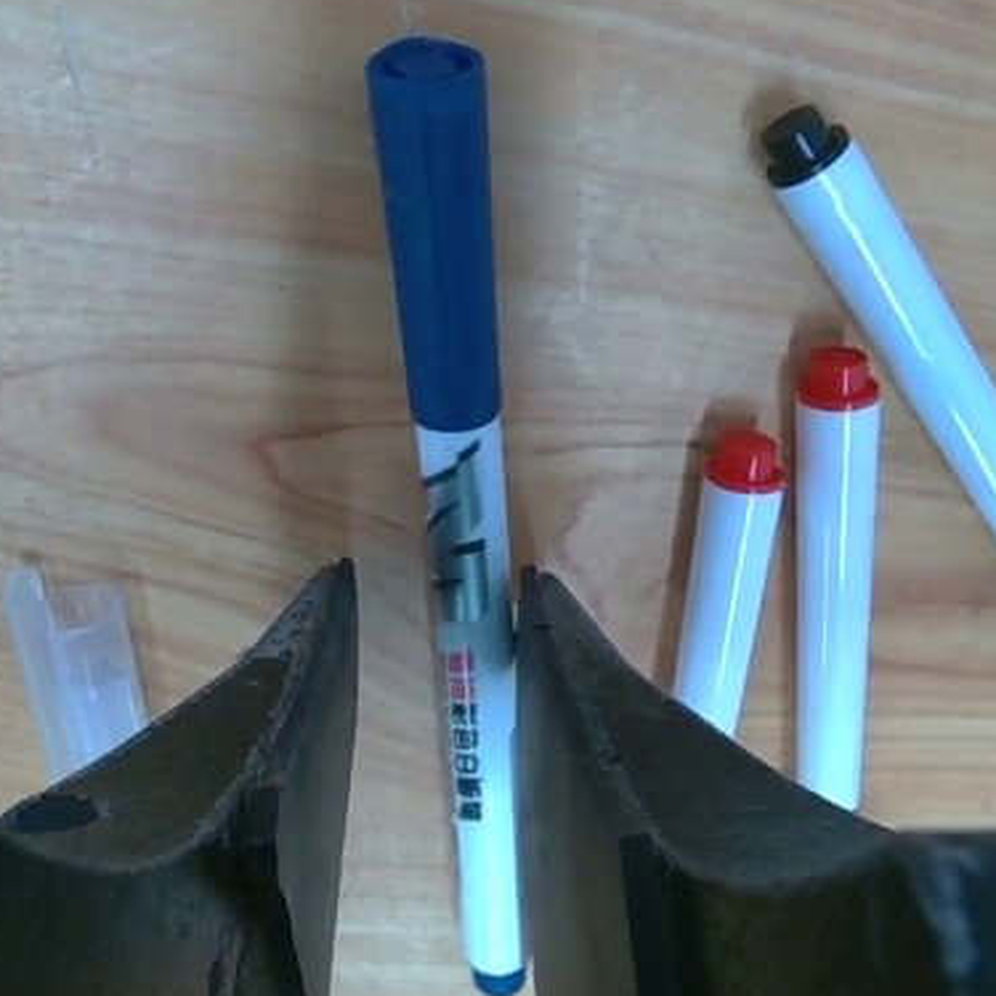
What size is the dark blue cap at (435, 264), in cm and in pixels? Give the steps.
Real size ≈ 4.0 cm
Endpoints: (424, 37), (443, 427)
Apparent size = √((443 − 424)² + (427 − 37)²) = 390 px
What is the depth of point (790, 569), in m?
0.156
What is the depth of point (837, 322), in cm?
14.1
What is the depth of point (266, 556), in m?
0.149
